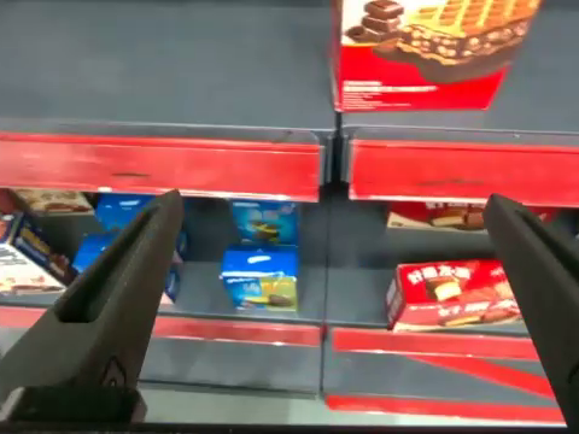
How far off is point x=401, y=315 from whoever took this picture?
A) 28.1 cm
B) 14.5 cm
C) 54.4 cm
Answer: C) 54.4 cm
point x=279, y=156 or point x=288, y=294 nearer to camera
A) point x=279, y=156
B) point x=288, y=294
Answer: A) point x=279, y=156
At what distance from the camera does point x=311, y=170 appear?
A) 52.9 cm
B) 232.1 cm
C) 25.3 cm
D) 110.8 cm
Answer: C) 25.3 cm
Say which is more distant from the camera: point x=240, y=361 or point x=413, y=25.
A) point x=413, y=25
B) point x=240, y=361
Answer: B) point x=240, y=361
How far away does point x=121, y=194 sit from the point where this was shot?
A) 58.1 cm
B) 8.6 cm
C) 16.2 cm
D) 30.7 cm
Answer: A) 58.1 cm
